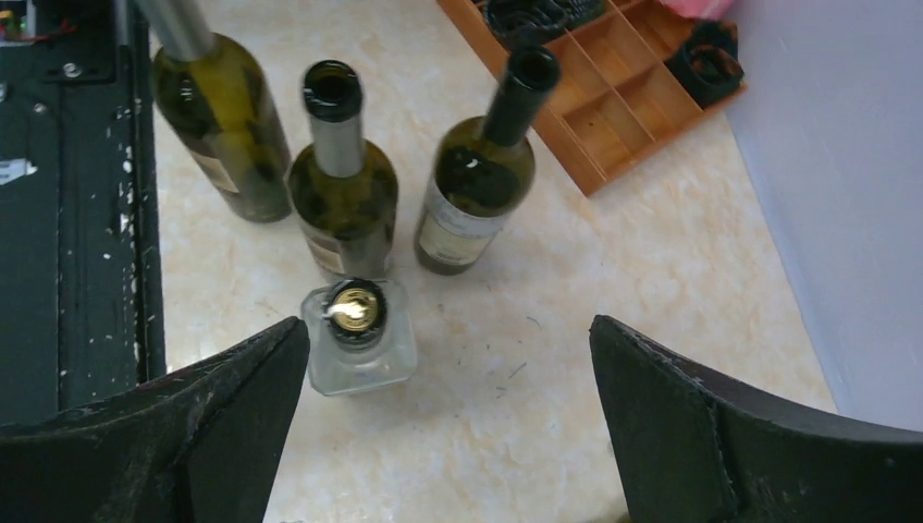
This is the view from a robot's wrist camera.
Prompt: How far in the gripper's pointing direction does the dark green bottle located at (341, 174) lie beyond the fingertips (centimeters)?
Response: About 13.7 cm.

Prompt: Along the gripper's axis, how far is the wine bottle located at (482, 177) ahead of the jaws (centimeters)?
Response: Still 16.5 cm.

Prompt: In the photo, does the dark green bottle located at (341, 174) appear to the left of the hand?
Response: Yep.

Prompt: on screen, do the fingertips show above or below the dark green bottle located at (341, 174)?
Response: The fingertips appear below the dark green bottle located at (341, 174) in the camera image.

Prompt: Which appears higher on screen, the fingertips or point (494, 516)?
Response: In the image, the fingertips appear higher than point (494, 516).

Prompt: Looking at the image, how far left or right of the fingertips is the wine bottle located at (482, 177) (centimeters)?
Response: Probably 1.8 cm right.

